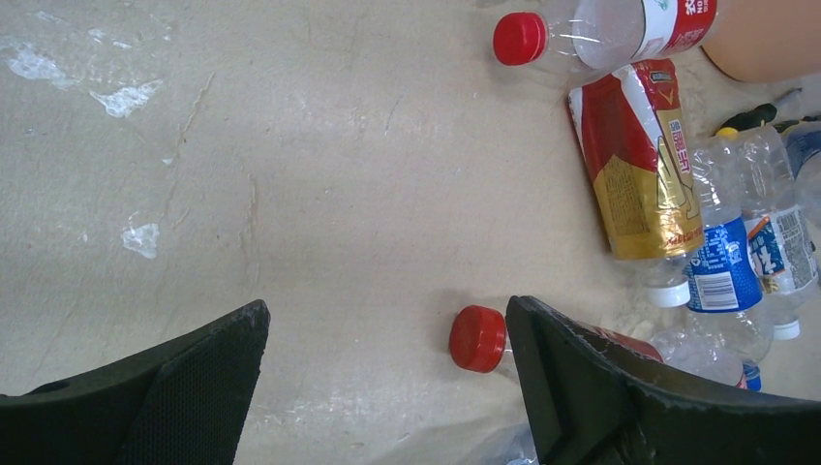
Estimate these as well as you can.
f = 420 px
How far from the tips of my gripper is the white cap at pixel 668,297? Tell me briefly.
My estimate: 261 mm.
